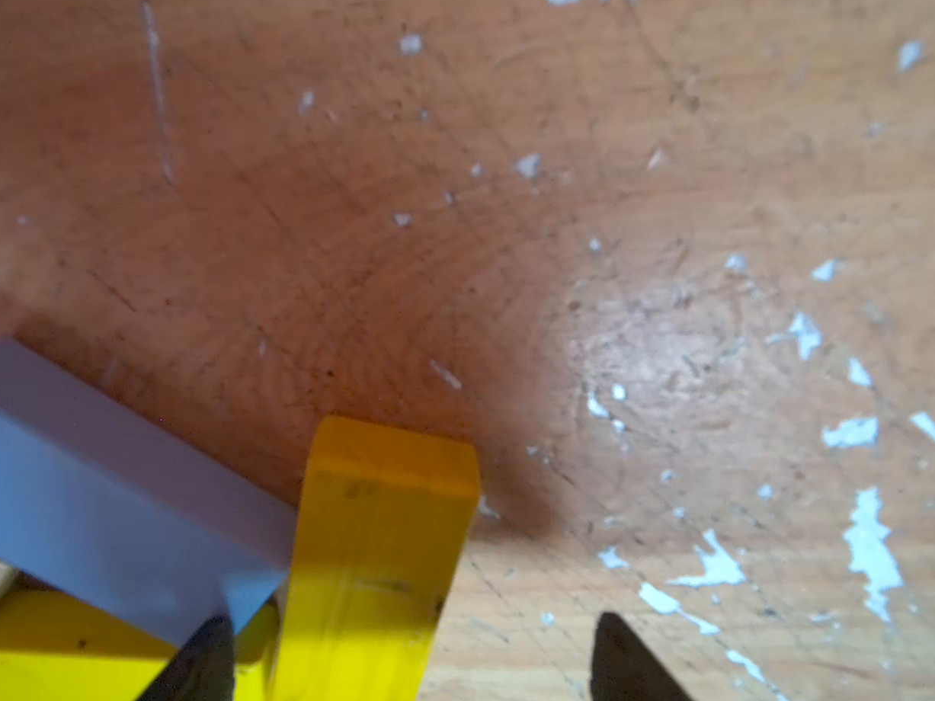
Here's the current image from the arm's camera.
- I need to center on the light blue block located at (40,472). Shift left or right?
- Should be left.
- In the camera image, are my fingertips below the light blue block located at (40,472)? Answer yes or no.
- Yes.
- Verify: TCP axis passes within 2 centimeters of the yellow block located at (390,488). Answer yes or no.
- No
